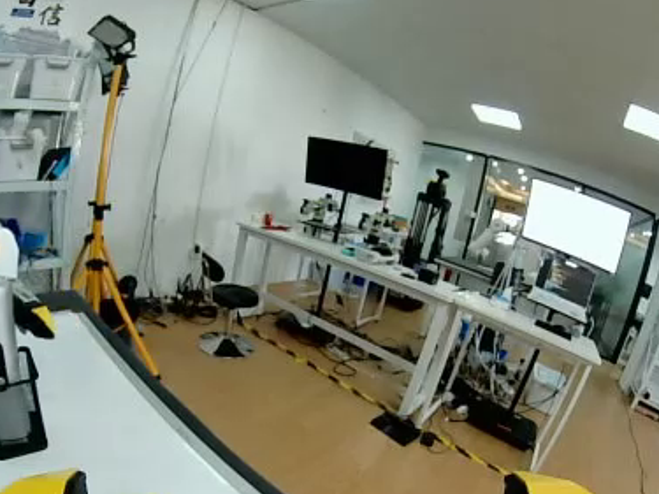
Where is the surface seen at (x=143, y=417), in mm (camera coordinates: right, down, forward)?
(-236, 209, 389)

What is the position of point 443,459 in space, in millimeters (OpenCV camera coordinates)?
(592, 1013, 1546)

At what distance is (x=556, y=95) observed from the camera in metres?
3.028

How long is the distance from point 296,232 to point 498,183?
407.7 cm

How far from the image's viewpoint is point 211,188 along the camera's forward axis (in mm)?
2894

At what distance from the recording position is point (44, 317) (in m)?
0.304

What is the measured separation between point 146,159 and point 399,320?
272.1cm

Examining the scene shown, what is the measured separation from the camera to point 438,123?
220.75 inches

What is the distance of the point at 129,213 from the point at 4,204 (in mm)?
909

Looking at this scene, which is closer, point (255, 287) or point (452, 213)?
point (255, 287)

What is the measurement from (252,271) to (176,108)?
1630mm

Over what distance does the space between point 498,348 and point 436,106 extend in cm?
339.2

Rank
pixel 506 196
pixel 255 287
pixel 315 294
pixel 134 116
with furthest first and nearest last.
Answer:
pixel 506 196, pixel 315 294, pixel 255 287, pixel 134 116

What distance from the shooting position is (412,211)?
6.253m

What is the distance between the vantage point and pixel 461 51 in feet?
9.641

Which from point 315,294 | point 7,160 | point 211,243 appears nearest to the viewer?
point 7,160

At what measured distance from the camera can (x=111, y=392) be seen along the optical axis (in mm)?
416

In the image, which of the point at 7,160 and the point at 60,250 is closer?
the point at 7,160

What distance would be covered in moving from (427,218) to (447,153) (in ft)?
6.778

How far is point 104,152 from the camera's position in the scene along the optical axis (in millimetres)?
1558

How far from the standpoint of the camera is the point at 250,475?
1.145 ft

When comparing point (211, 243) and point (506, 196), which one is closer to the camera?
point (211, 243)

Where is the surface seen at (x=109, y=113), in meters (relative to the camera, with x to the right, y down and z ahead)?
(-1.050, -0.719, 1.529)
